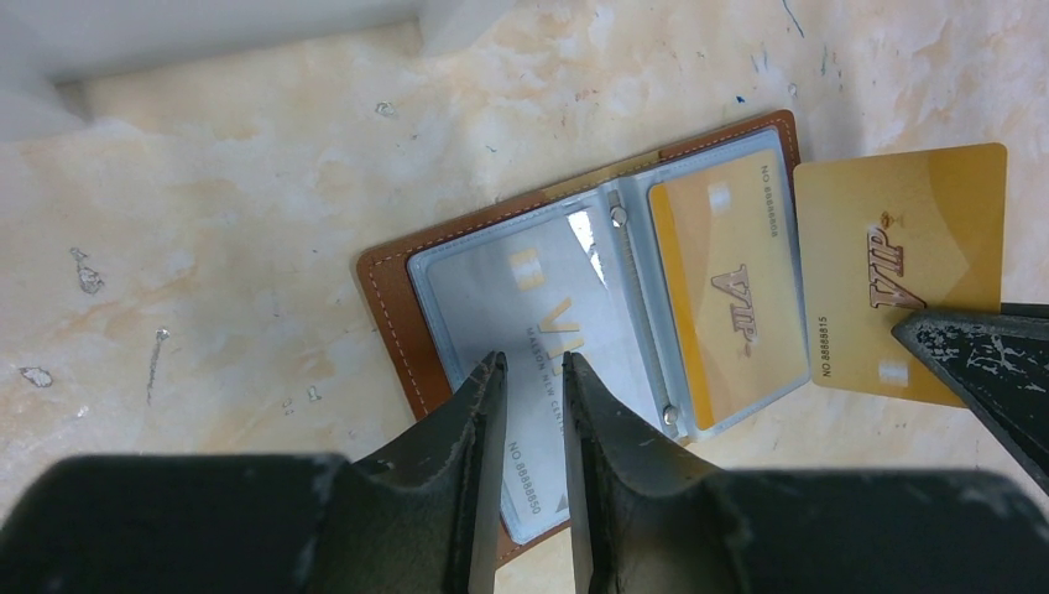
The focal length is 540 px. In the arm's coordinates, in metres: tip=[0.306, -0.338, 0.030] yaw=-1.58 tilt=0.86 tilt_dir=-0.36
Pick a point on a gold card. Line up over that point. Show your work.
Gold card: at (901, 213)
Going straight down, the gripper lands at: (522, 360)
Gap right in the image ≈ 0.111 m
Gap up in the image ≈ 0.044 m
Image right, in the arm's axes = (cos(yaw), sin(yaw)) = (cos(-1.58), sin(-1.58)) = (-0.009, -1.000)
Image up, in the arm's axes = (-sin(yaw), cos(yaw)) = (1.000, -0.009)
Move = gap right * image right + gap up * image up = 0.111 * (-0.009, -1.000) + 0.044 * (1.000, -0.009) = (0.043, -0.111) m
New position = tip + move = (0.306, -0.338) + (0.043, -0.111) = (0.349, -0.449) m
Distance to move = sqrt(0.043^2 + (-0.111)^2) = 0.119 m
Already lined up (within 0.02 m)? 0.119 >= 0.02, so no
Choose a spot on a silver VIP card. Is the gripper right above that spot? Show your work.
Silver VIP card: at (518, 285)
Going straight down, the gripper lands at: (522, 360)
Gap right in the image ≈ -0.001 m
Gap up in the image ≈ 0.022 m
Image right, in the arm's axes = (cos(yaw), sin(yaw)) = (cos(-1.58), sin(-1.58)) = (-0.009, -1.000)
Image up, in the arm's axes = (-sin(yaw), cos(yaw)) = (1.000, -0.009)
Move = gap right * image right + gap up * image up = -0.001 * (-0.009, -1.000) + 0.022 * (1.000, -0.009) = (0.022, 0.001) m
New position = tip + move = (0.306, -0.338) + (0.022, 0.001) = (0.328, -0.337) m
Distance to move = sqrt(0.022^2 + 0.001^2) = 0.022 m
Lined up (within 0.02 m)? 0.022 >= 0.02, so no
